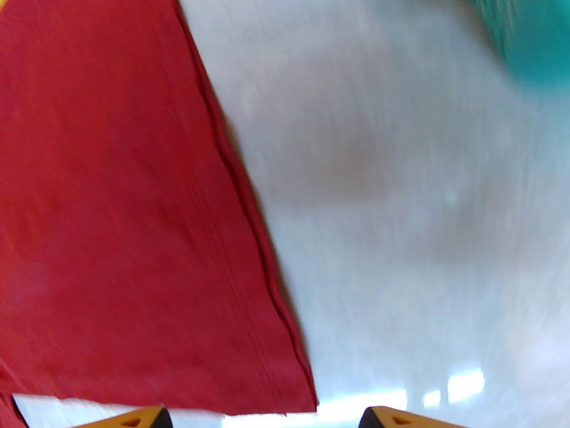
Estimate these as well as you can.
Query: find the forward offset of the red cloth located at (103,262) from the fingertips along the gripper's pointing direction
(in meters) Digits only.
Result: 0.110
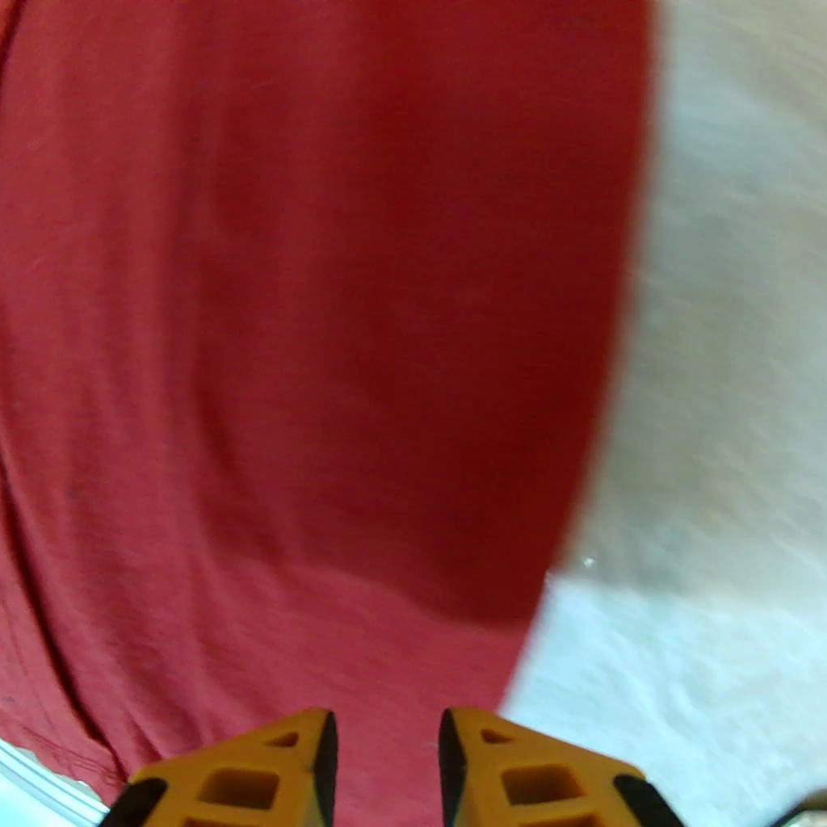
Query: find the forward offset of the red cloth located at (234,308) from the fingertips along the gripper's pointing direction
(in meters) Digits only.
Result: 0.047
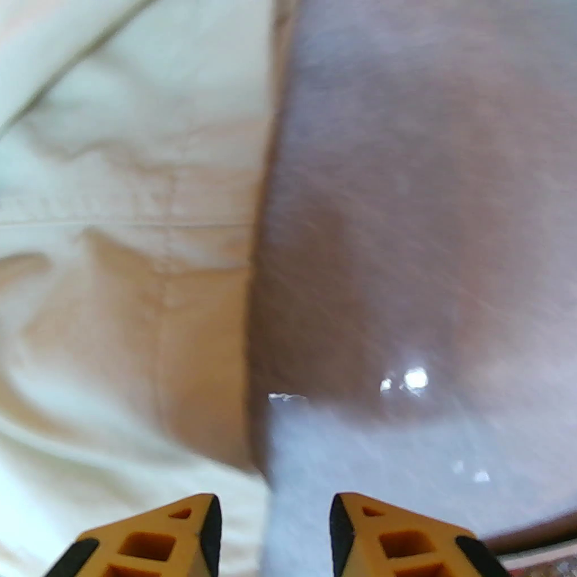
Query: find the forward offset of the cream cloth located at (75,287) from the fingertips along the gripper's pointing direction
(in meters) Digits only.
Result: 0.037
